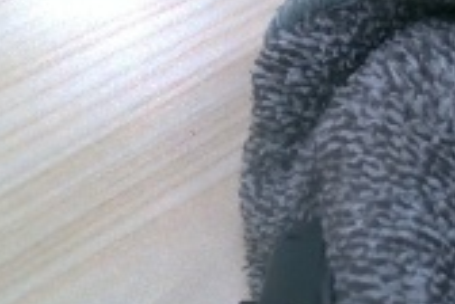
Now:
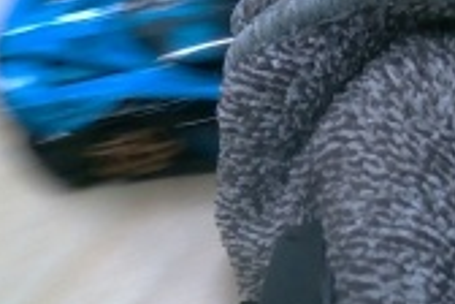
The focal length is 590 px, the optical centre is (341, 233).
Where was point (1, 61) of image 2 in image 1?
hidden
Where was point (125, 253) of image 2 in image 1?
out of view
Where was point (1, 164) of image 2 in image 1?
hidden
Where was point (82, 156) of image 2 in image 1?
out of view
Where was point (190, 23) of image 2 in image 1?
out of view
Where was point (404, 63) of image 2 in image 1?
moved
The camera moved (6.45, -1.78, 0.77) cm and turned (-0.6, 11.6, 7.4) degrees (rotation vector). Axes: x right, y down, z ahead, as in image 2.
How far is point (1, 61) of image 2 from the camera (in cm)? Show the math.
Match in image 1: hidden, so can't triangulate
Estimated depth ≈ 13.7 cm
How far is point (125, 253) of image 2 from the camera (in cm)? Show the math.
Match in image 1: out of view, so can't triangulate
Estimated depth ≈ 13.7 cm
